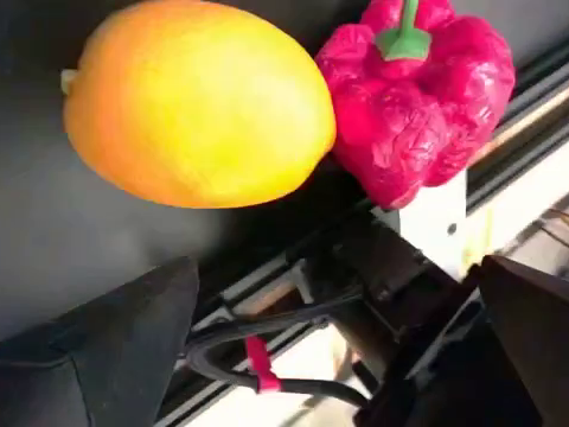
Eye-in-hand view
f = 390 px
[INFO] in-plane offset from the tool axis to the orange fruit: 41 millimeters to the left, then 47 millimeters up
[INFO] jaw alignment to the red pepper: 28 millimeters to the right, then 49 millimeters up
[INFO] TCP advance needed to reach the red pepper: 53 millimeters
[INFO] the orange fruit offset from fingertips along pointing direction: 11 millimeters
